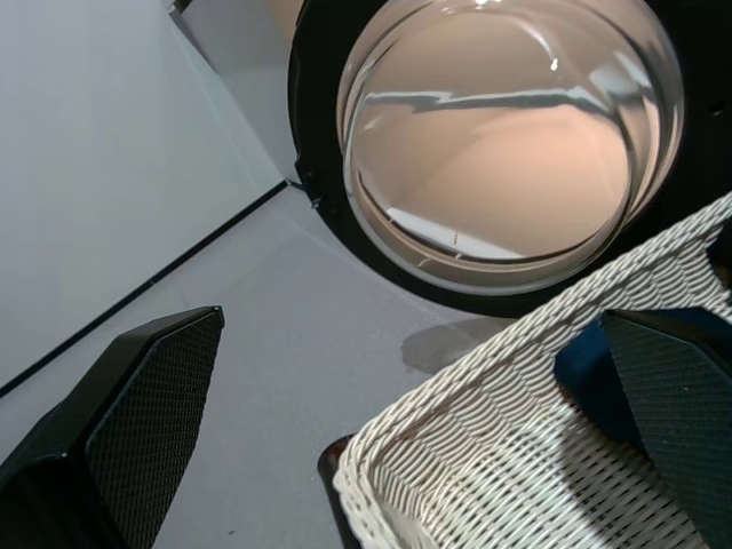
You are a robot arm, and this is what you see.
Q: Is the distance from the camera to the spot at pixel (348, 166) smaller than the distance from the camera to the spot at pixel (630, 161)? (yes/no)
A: No.
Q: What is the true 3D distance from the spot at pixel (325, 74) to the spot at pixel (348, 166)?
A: 88 millimetres.
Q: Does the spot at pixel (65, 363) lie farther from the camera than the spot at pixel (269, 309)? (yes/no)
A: Yes.
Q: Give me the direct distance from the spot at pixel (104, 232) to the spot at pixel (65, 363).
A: 455 millimetres.
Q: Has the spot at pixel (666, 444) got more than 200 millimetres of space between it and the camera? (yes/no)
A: No.
